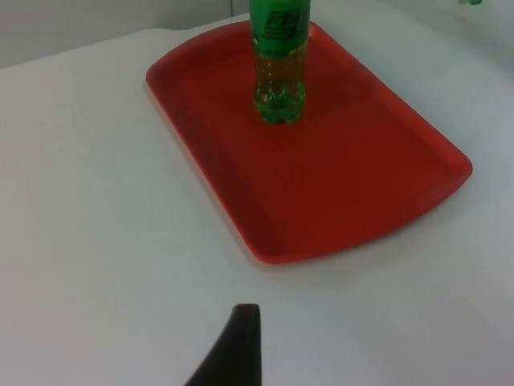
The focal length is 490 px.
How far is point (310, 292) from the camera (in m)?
0.441
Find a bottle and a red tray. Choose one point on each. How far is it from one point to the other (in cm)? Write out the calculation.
Bottle: pixel (279, 22), depth ≈ 47.7 cm
Red tray: pixel (315, 186), depth ≈ 51.9 cm
Difference across the image ≈ 16.2 cm
Depth difference = 51.9 − 47.7 = 4.2 cm
Distance = √(difference across the image² + depth difference²) = √(16.2² + 4.2²) = 16.7 cm
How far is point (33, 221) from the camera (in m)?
0.501
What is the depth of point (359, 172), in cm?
53.1
